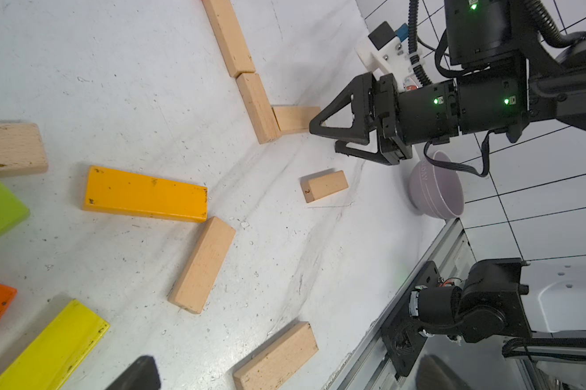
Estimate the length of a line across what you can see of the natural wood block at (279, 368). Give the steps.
Physical span ≈ 3.5 cm
Opposite edges: (264, 350), (288, 379)
Apparent span = √((288 − 264)² + (379 − 350)²) = 38 px
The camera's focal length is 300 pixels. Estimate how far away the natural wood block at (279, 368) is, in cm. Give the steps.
Distance = focal length × physical span ÷ apparent span = 300 × 3.5 ÷ 38 = 27.6 cm
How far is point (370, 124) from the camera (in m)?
0.317
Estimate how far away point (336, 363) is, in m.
0.337
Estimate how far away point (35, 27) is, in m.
0.223
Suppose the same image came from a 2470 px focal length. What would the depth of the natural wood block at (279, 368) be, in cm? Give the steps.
Distance = focal length × physical span ÷ apparent span = 2470 × 3.5 ÷ 38 = 227.5 cm
